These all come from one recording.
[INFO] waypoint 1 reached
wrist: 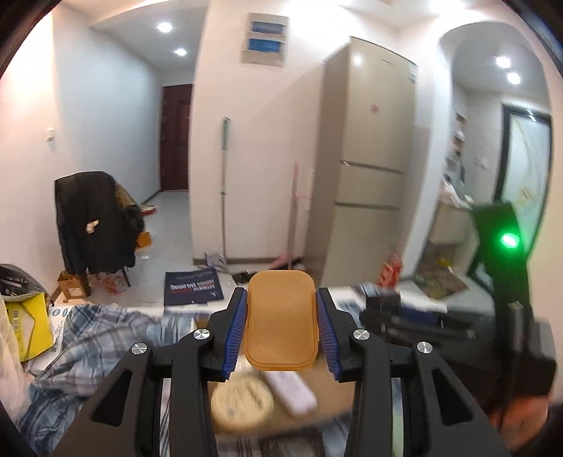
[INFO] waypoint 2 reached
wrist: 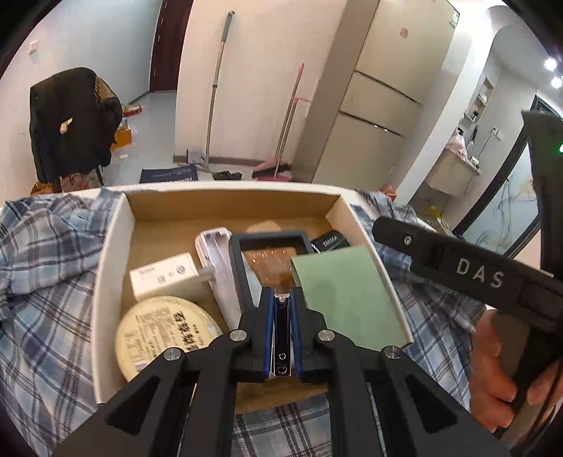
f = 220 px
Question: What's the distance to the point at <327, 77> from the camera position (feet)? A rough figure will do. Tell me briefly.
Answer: That's 3 ft.

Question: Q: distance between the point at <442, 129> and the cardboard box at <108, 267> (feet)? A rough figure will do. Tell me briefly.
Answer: Close to 6 ft.

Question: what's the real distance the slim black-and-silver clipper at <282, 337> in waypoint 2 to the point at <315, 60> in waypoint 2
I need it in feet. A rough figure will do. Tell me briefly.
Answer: My estimate is 5 ft.

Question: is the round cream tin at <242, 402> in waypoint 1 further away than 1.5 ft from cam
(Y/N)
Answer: N

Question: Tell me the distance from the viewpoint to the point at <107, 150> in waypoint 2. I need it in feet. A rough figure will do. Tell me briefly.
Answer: About 3 ft.

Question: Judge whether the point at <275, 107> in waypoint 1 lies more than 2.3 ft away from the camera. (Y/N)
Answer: Y

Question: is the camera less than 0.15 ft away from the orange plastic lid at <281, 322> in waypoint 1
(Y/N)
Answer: N

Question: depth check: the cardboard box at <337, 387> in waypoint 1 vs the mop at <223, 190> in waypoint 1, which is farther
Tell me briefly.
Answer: The mop is further.

